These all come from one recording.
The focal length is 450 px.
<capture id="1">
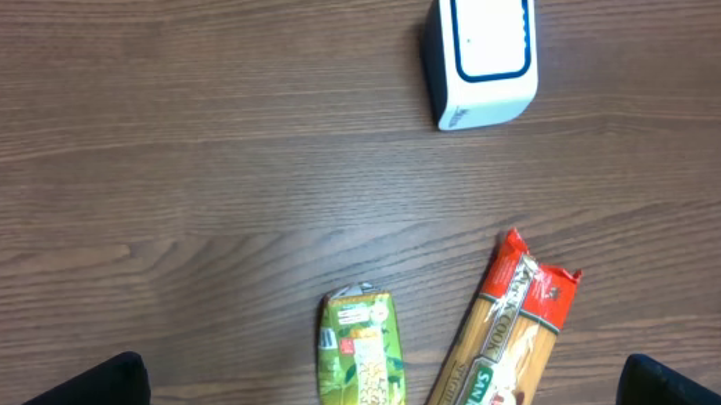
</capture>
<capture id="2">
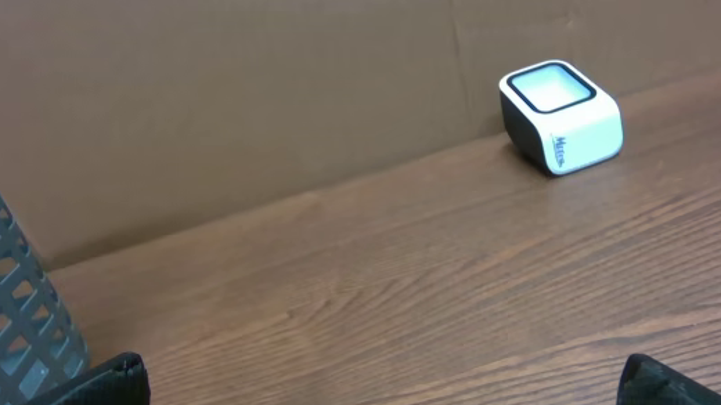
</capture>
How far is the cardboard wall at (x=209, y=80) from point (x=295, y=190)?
7.2 in
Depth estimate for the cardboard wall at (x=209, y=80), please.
22.9 in
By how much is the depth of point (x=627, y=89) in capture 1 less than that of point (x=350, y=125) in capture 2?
4.9 in
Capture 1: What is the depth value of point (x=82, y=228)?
15.5 in
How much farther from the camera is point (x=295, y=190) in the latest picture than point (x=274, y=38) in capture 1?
8.1 in
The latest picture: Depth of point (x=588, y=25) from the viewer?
22.5 in
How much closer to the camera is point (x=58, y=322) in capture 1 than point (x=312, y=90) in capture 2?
8.5 in
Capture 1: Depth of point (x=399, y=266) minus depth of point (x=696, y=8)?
-3.9 in
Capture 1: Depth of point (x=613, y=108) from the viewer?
19.0 in
